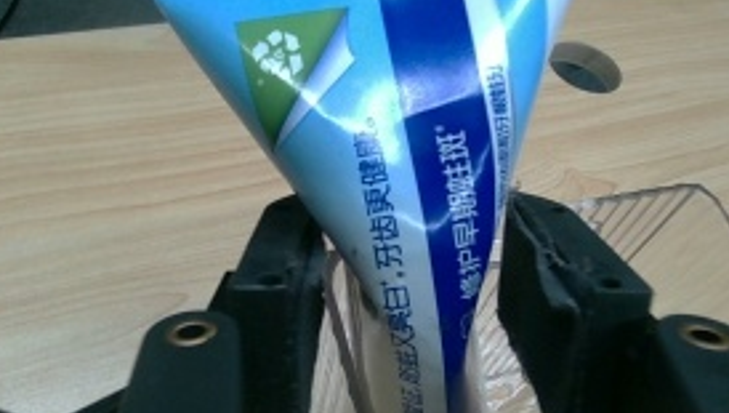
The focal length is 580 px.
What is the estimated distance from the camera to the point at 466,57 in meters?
0.065

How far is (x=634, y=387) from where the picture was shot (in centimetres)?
7.4

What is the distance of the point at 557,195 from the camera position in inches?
12.05

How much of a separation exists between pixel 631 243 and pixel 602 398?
10.2cm

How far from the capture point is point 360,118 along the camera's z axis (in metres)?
0.064

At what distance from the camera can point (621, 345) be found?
0.074 m

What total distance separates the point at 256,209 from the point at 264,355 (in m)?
0.196

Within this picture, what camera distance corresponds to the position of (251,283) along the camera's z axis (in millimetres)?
73

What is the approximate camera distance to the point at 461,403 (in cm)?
8.0

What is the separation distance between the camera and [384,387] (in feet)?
0.263

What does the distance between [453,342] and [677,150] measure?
0.321 meters

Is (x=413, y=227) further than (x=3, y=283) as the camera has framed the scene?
No

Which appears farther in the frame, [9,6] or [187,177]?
[9,6]

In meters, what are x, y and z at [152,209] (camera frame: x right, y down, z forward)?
(-0.094, 0.001, 0.256)

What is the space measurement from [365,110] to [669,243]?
0.437ft

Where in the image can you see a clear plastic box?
(709, 275)

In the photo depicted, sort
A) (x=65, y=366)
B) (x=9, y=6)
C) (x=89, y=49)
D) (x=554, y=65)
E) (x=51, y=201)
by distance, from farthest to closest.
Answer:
(x=9, y=6), (x=554, y=65), (x=89, y=49), (x=51, y=201), (x=65, y=366)

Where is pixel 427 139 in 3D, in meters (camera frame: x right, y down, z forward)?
(0.007, -0.007, 0.065)
